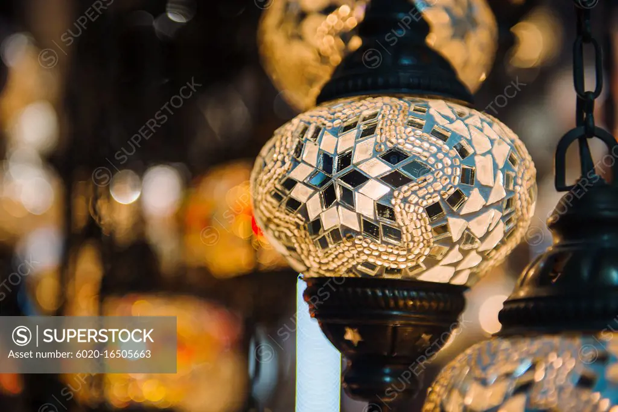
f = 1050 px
Prompt: Tell me the distance from the viewpoint to the dark metal lamp base at column 384, row 330.
Response: 494mm

Prompt: What depth would a depth sensor at the camera report for the glass globe lamp at column 395, row 190?
Response: 455mm

Prompt: Depth reading at the spot at pixel column 334, row 128?
Response: 475mm

Prompt: how far the spot at pixel column 334, row 128 from the dark metal lamp base at column 384, row 330
Response: 98mm

Prompt: If I'm looking through this camera, how far away is the spot at pixel column 366, row 329?
Response: 495mm

Prompt: the spot at pixel column 471, row 258 vs the spot at pixel column 320, row 63, which is further away
Response: the spot at pixel column 320, row 63

